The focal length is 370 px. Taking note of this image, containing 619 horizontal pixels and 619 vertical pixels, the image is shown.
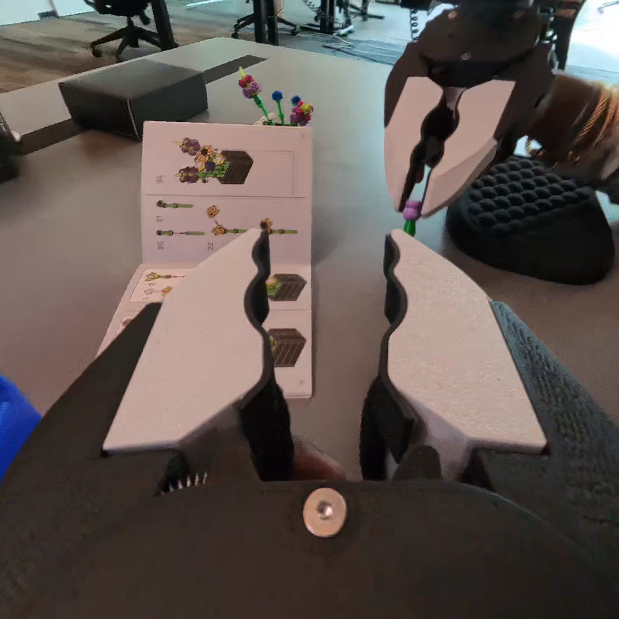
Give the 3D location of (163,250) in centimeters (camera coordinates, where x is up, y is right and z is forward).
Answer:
(4.5, -10.3, 26.2)

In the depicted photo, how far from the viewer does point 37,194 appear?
0.325m

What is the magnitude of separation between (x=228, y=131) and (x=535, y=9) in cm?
20.9

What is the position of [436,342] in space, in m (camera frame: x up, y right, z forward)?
(-0.006, 0.028, 0.081)

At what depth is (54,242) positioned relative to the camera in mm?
283

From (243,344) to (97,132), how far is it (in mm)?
454

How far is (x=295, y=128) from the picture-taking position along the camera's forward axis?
25.0 cm

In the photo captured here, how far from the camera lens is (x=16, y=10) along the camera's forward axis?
3452mm

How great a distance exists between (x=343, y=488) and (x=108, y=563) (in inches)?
1.19

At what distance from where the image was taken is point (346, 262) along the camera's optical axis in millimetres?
272

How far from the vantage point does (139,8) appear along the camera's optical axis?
2.542m

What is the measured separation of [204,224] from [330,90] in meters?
0.405

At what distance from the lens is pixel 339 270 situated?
26.6cm

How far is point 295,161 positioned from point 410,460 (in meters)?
0.233

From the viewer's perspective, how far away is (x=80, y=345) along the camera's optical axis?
0.224 m

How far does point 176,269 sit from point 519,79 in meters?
0.246

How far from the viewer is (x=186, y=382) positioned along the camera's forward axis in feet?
0.249

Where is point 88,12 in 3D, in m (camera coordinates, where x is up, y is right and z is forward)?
(3.494, -2.570, 3.955)
